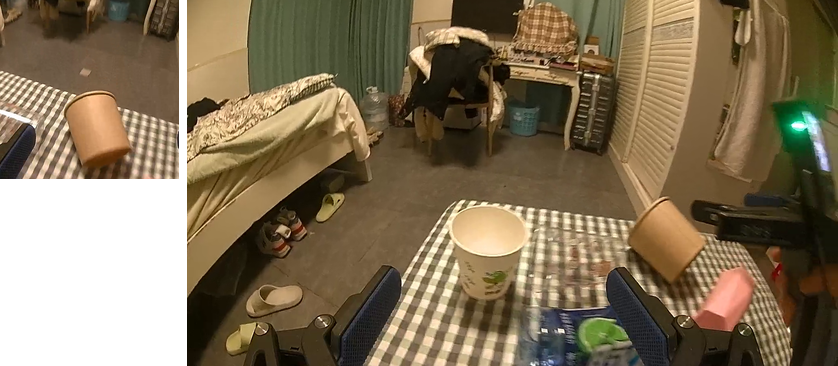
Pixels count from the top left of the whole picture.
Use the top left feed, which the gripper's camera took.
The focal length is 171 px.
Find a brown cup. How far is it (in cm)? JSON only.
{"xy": [98, 129], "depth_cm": 20.9}
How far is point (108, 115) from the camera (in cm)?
22.5
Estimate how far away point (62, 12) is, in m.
2.191
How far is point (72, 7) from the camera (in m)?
2.099
